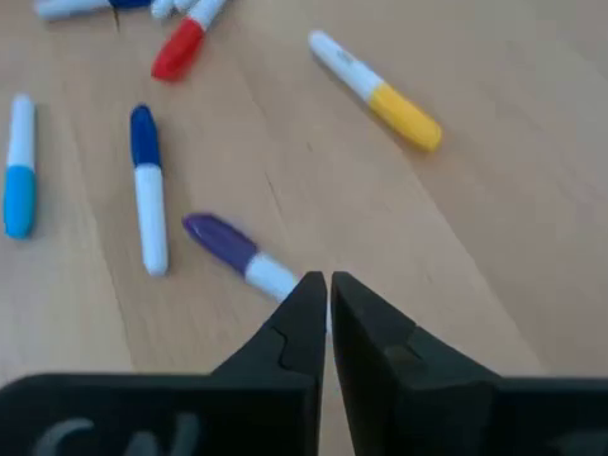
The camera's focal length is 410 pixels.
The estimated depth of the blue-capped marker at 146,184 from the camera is 19 cm.
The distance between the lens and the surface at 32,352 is 17 cm.
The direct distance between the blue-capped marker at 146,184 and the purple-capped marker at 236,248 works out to 6 cm.
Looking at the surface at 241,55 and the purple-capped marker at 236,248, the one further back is the surface at 241,55.
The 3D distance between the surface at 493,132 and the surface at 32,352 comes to 22 cm.
